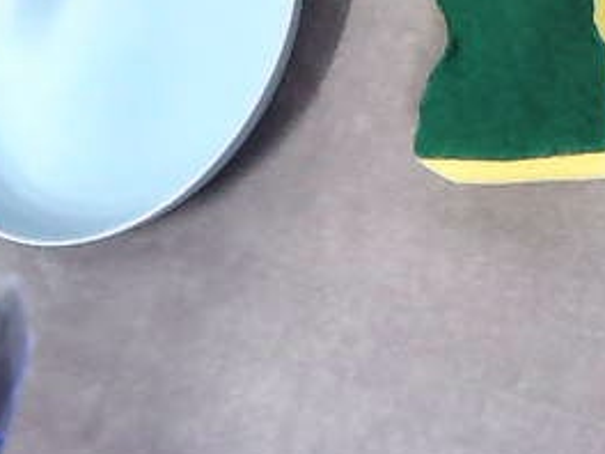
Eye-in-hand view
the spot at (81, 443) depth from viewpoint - 42.9 centimetres
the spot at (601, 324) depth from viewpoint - 33.3 centimetres
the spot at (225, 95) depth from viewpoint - 42.1 centimetres
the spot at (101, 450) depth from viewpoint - 42.4 centimetres
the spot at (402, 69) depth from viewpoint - 38.9 centimetres
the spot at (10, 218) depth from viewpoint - 45.5 centimetres
